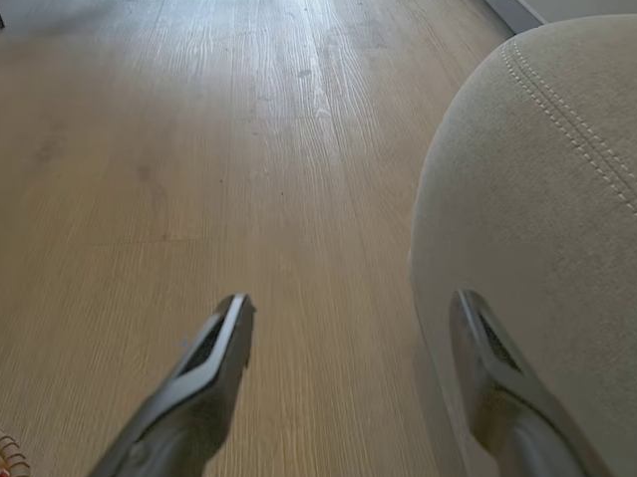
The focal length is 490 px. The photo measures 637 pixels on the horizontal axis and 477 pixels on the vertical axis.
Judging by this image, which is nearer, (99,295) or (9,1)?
(99,295)

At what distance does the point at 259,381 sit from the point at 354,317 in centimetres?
12.6

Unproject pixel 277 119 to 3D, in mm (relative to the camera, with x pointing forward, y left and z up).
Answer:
(860, 69, 207)

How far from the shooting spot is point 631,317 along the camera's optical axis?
0.18 meters

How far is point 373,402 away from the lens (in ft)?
1.59

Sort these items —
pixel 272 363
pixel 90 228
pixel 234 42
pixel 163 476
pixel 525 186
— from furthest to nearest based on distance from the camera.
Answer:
pixel 234 42
pixel 90 228
pixel 272 363
pixel 525 186
pixel 163 476

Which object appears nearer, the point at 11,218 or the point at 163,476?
the point at 163,476

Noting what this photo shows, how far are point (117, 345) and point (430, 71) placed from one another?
30.23 inches

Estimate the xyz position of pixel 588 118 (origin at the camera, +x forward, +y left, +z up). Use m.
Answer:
(0.224, -0.127, 0.056)

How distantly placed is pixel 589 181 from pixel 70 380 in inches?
19.78

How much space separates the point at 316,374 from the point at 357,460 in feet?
0.31

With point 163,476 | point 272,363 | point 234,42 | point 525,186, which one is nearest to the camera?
point 163,476

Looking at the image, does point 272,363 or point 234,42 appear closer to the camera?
point 272,363

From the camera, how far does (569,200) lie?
21.7 cm

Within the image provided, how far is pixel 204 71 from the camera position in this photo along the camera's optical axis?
0.98 m

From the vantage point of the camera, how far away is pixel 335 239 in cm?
64.6

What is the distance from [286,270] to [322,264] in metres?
0.04

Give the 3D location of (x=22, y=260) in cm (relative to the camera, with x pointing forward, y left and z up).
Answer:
(62.9, 36.4, -2.7)

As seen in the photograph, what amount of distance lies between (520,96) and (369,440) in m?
0.33

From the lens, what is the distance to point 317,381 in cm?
50.3

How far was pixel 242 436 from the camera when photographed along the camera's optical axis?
465 millimetres

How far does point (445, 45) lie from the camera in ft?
3.52

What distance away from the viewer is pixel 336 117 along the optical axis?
85.9 centimetres
